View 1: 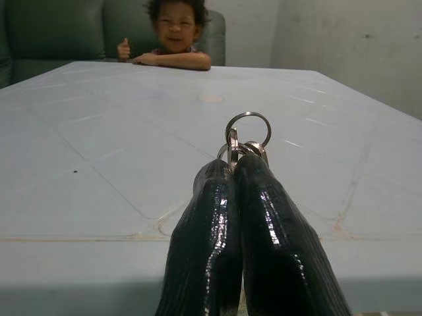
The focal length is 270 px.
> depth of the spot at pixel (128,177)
The camera is separated from the spot at pixel (128,177) by 25.2 centimetres.
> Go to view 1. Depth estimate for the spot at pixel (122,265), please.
Looking through the camera, the spot at pixel (122,265) is about 16.6 centimetres away.
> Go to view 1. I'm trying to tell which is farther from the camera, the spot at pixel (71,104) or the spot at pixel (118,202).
As for the spot at pixel (71,104) and the spot at pixel (118,202), the farther away is the spot at pixel (71,104).
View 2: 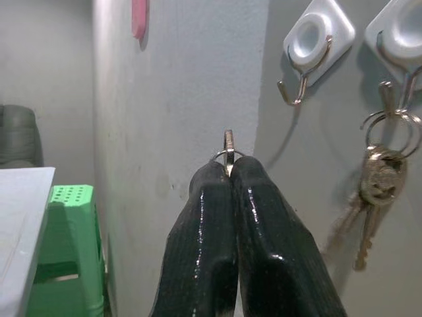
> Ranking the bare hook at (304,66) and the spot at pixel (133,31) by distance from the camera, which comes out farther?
Comparing the bare hook at (304,66) with the spot at pixel (133,31), the object at greater depth is the spot at pixel (133,31).
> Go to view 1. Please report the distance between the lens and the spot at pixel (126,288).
The estimated depth of the spot at pixel (126,288) from the camera is 16.0 centimetres.
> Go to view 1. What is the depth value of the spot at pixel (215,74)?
Measured from the camera, the spot at pixel (215,74) is 78.2 centimetres away.
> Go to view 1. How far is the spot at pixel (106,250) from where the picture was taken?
The spot at pixel (106,250) has a depth from the camera of 17.5 centimetres.
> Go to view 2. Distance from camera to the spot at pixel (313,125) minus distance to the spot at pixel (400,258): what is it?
Behind the spot at pixel (400,258), at a greater camera distance, sits the spot at pixel (313,125), by 4.2 centimetres.
